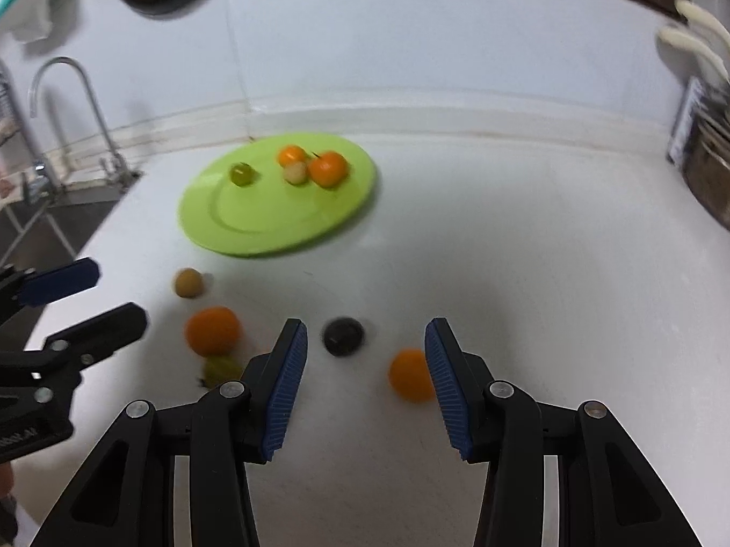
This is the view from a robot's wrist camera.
If the photo were rotated 180 degrees, would the tan fruit at column 187, row 282 be to the left or right of the dark fruit at column 343, row 335? right
From the camera, which is not to the right of the other, the green fruit at column 221, row 367 or the dark fruit at column 343, row 335? the green fruit
